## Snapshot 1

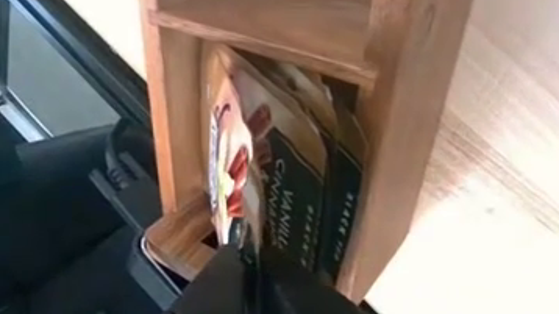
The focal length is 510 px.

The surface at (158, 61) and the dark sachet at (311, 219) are 67 mm apart.
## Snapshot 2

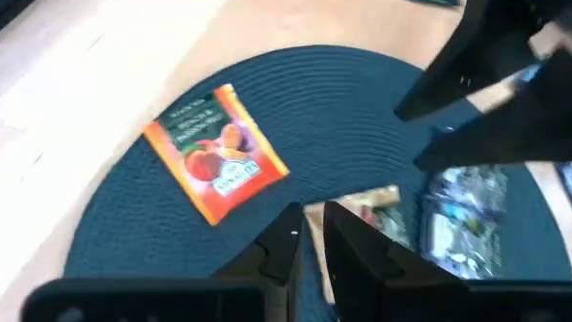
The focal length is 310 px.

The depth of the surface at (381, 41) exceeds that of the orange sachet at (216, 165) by 75 mm.
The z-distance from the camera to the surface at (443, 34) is 311 mm.
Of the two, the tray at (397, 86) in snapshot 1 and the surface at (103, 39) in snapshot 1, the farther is the surface at (103, 39) in snapshot 1.
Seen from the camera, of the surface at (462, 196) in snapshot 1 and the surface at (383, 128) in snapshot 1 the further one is the surface at (462, 196) in snapshot 1.
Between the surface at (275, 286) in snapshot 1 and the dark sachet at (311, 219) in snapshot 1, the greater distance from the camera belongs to the dark sachet at (311, 219) in snapshot 1.
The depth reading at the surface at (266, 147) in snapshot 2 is 223 mm.
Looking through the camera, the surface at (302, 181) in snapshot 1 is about 125 mm away.
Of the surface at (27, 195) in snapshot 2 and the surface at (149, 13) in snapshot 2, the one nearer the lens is the surface at (27, 195) in snapshot 2.
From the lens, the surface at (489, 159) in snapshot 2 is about 139 mm away.
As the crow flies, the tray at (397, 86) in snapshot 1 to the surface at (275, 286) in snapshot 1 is 55 mm.
